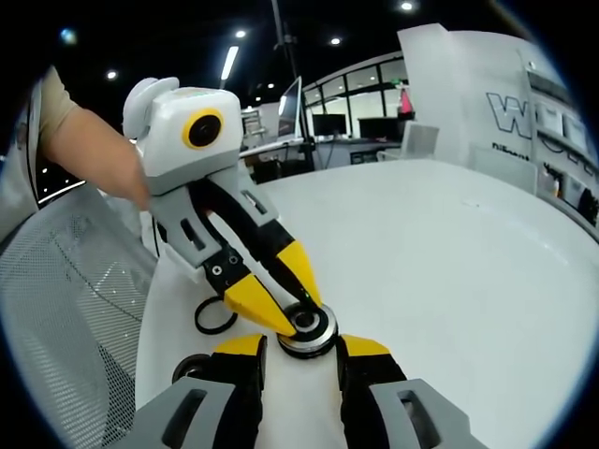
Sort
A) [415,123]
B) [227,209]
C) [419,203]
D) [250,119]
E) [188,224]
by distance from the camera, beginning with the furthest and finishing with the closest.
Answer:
[250,119], [415,123], [419,203], [227,209], [188,224]

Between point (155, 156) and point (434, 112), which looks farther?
point (434, 112)

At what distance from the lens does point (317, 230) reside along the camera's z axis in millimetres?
275

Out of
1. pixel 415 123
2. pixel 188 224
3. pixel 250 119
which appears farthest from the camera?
pixel 250 119

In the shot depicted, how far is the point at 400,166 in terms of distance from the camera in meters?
0.67

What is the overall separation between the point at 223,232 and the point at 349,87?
394.9 centimetres

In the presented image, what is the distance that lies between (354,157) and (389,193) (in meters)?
1.71

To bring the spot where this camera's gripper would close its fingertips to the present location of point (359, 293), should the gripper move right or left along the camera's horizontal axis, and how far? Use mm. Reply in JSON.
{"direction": "right", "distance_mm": 47}

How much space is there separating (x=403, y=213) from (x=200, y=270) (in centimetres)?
30.2

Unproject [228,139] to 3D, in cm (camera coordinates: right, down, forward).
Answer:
(-4.9, -6.7, 11.6)

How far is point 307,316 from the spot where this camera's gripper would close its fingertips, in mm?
8

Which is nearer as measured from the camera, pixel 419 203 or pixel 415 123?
pixel 419 203

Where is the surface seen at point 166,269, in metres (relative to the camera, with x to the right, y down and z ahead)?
(-0.191, 0.045, 0.230)

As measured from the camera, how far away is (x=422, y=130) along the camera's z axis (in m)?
1.20

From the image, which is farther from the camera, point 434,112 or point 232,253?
point 434,112

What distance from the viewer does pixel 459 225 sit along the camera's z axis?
0.24m

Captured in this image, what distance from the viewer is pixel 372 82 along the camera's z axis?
2.44 metres

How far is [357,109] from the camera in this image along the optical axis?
3.02 meters

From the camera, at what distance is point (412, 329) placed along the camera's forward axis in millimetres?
122

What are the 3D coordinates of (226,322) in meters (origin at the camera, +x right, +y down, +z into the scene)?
(-0.066, 0.073, 0.152)

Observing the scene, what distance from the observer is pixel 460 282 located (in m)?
0.15

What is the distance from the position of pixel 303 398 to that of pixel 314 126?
256.8cm

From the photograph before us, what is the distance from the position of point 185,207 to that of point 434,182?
57.8 cm

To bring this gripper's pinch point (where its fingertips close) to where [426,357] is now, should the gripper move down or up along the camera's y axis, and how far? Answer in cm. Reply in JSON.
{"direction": "down", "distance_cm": 2.2}

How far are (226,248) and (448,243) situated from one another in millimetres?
255

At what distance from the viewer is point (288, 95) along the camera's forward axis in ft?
2.16

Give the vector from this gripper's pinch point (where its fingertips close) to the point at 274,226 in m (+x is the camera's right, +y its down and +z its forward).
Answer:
(-0.023, -0.069, 0.013)
